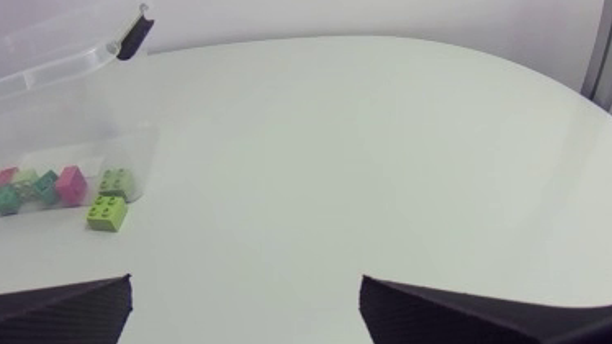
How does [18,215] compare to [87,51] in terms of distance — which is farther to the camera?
[18,215]

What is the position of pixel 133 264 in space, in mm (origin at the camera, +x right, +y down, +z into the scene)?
(-155, 84, 304)

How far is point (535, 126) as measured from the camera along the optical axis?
45.3cm

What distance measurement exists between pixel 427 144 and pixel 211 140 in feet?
0.85

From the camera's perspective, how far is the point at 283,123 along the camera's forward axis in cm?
45.8

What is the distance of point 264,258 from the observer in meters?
0.31

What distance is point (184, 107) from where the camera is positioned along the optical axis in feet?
1.65

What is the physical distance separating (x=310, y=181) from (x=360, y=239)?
0.293ft

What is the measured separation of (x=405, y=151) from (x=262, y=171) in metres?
0.16

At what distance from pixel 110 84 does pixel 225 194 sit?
0.517 feet

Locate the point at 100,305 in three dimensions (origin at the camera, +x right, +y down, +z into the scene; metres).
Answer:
(-0.048, 0.032, 0.075)

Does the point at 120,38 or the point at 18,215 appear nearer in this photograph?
the point at 120,38

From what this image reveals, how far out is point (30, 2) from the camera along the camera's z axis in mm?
553

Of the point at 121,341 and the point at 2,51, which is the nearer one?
the point at 121,341

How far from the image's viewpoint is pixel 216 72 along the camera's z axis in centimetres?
57.9

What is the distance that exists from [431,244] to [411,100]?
245 mm

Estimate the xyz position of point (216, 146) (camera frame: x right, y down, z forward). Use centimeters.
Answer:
(-10.5, -3.0, 43.0)

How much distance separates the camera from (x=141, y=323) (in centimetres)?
26.0

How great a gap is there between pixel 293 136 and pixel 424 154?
154mm

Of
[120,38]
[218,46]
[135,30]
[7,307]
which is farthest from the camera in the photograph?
[218,46]

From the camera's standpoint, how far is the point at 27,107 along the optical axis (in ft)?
0.83

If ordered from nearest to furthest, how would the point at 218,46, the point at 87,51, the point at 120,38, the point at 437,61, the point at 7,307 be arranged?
1. the point at 7,307
2. the point at 87,51
3. the point at 120,38
4. the point at 437,61
5. the point at 218,46

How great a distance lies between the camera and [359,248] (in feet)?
1.04
